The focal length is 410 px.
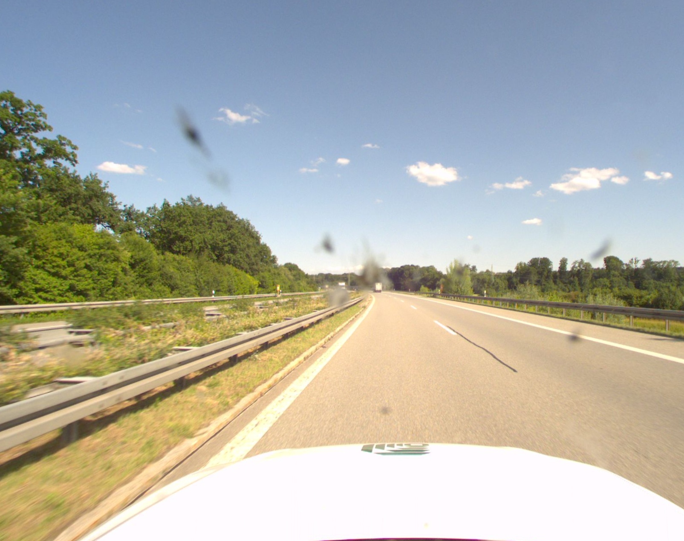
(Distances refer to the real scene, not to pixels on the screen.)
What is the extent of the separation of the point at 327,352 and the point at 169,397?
16.7ft

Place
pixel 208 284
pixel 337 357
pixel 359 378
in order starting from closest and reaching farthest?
pixel 359 378, pixel 337 357, pixel 208 284

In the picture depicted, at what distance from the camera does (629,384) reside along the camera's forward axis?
5.75 meters

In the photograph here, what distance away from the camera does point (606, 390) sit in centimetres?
547

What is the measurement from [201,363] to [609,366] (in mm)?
6969

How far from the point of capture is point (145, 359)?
4.84 metres

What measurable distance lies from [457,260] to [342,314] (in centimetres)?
5005

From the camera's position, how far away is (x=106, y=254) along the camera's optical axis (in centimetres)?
2795

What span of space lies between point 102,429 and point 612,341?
11.2 metres

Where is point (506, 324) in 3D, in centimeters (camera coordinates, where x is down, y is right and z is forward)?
(217, 665, 1591)

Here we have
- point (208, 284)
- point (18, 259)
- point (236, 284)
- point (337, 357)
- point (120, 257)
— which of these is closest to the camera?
point (337, 357)

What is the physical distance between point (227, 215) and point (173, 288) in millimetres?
37357

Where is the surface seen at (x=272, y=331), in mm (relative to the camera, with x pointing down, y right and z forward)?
(1340, -1472, 9282)

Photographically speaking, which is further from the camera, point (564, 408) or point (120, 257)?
point (120, 257)

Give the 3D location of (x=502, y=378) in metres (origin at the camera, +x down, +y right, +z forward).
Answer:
(1.78, 2.69, 6.58)

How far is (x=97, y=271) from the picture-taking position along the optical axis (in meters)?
27.4

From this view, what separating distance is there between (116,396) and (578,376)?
21.3 feet

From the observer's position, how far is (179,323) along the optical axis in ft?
24.1

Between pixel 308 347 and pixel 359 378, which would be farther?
pixel 308 347

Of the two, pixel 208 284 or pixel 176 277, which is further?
pixel 208 284

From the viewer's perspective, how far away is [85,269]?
2692cm

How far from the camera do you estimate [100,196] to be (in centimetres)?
4470

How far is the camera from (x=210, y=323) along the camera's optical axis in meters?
8.46
